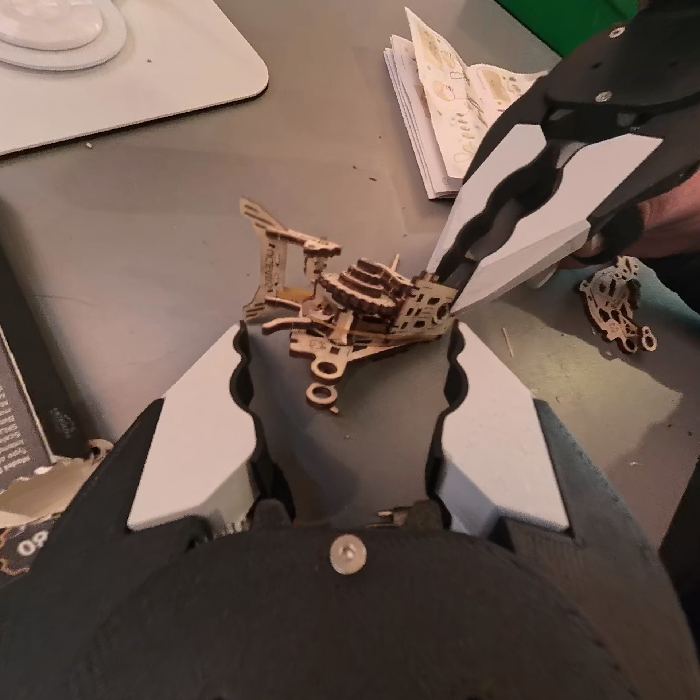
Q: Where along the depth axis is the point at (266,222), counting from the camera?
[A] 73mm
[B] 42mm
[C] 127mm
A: C
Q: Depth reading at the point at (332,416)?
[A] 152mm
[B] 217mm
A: A
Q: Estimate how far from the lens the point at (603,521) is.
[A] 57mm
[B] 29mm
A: A
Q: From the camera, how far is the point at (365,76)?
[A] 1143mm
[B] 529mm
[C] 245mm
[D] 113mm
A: C
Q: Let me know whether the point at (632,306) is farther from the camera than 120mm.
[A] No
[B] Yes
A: B
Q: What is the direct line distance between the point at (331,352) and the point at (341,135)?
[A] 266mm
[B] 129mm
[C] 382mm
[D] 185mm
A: D
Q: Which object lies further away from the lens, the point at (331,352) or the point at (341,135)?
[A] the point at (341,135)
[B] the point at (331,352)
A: A
